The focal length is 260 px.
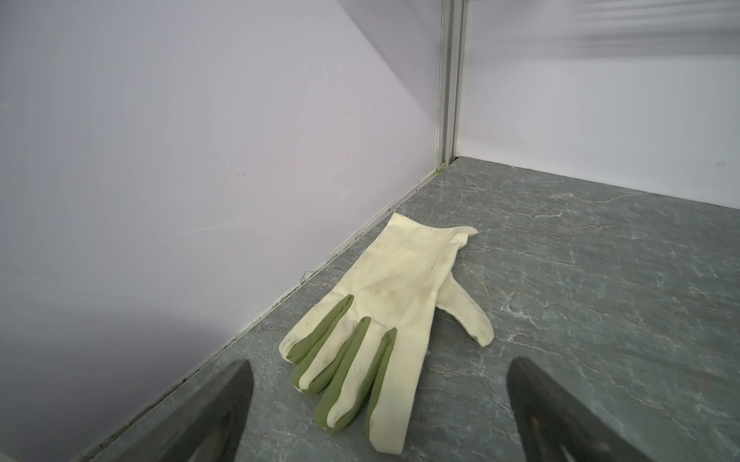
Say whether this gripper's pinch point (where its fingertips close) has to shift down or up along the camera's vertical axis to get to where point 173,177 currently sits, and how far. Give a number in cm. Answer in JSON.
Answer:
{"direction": "up", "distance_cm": 9.4}

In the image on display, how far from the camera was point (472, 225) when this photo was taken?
37.9 centimetres

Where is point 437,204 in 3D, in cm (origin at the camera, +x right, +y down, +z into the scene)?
(10.5, -3.6, 43.3)

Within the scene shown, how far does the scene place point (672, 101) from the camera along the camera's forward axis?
363 mm

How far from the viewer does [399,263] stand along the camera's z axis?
1.071 ft

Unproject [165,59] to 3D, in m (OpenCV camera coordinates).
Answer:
(-0.171, -0.128, 0.213)

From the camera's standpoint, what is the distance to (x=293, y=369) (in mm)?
244

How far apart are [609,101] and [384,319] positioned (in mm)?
468

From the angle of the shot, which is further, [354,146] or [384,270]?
[354,146]

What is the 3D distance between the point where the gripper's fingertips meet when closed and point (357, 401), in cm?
13.3

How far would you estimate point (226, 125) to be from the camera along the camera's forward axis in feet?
0.860

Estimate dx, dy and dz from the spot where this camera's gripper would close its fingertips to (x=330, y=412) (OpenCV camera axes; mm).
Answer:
(-33, 82, 105)

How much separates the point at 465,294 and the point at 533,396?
0.643 ft

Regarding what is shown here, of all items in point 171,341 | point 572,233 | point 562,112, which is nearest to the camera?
point 171,341

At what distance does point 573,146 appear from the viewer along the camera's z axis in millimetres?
457

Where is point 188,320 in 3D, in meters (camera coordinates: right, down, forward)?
(-0.203, 0.095, 0.284)

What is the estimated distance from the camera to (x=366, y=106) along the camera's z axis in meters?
0.396

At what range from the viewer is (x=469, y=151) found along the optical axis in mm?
580

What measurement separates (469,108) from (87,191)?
57.7cm

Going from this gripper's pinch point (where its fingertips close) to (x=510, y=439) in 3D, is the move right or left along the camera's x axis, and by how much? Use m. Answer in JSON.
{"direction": "right", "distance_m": 0.098}

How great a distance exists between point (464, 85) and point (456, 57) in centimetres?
5.4

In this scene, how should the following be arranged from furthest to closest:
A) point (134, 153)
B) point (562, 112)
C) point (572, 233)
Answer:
point (562, 112) → point (572, 233) → point (134, 153)

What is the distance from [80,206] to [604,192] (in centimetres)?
62.4

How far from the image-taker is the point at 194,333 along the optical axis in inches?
11.51

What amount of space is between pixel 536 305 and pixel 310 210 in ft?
0.961

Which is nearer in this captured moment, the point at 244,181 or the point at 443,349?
the point at 443,349

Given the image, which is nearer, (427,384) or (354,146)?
(427,384)
